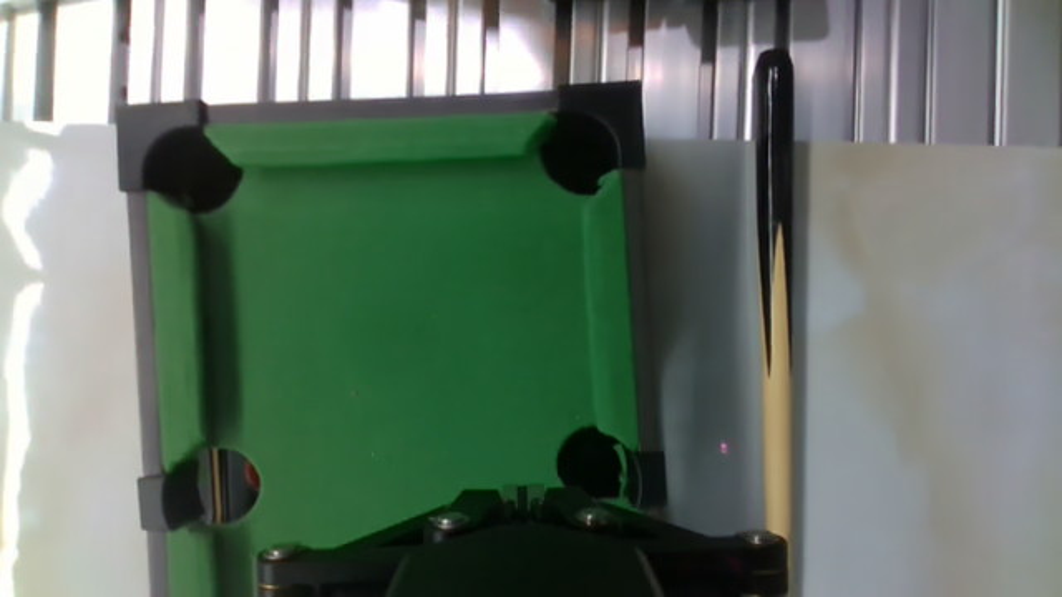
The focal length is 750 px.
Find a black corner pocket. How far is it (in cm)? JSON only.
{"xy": [189, 173], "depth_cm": 34.8}
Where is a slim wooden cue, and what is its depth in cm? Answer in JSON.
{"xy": [772, 65], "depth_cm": 40.2}
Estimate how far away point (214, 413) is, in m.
0.347
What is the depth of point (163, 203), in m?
0.333
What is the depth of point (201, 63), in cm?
40.6
